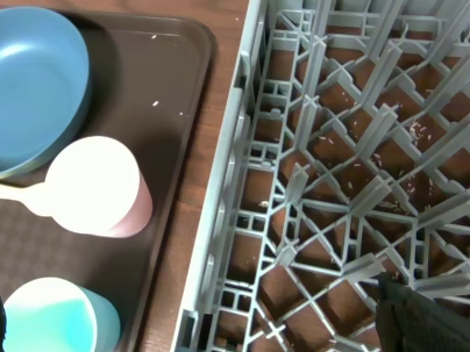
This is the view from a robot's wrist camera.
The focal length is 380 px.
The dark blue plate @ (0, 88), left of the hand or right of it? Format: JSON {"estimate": "left"}
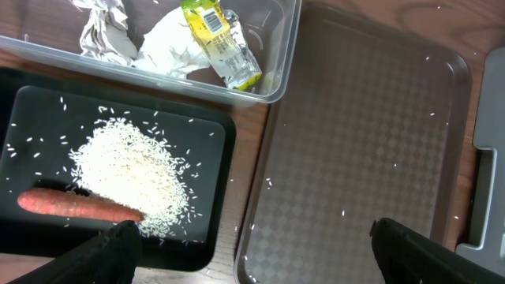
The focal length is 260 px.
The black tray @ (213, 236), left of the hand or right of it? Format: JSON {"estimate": "left"}
